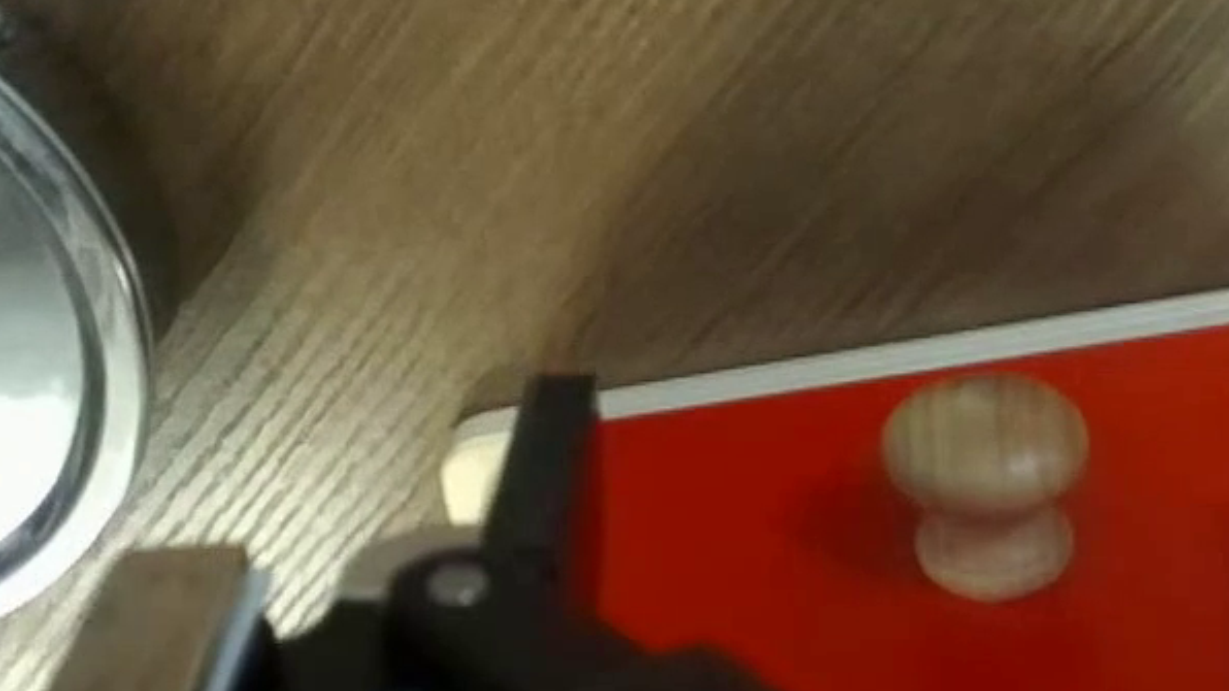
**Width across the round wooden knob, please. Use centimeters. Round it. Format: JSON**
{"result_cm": 2}

